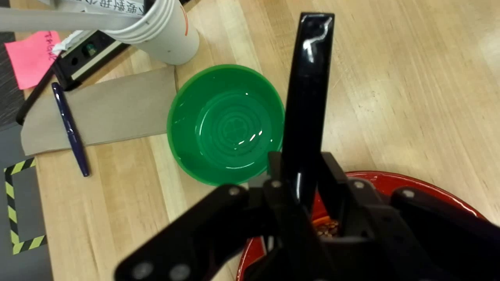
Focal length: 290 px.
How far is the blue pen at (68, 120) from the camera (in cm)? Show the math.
Physical span ≈ 13.6 cm
Edge pixels: (56, 82), (87, 176)
Span in pixels = √((87 − 56)² + (176 − 82)²) = 99 px
Distance from the camera = focal length × physical span ÷ span in pixels = 290 × 13.6 ÷ 99 = 39.8 cm
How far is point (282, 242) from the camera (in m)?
0.084
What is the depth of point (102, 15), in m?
0.232
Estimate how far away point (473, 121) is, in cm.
27.9
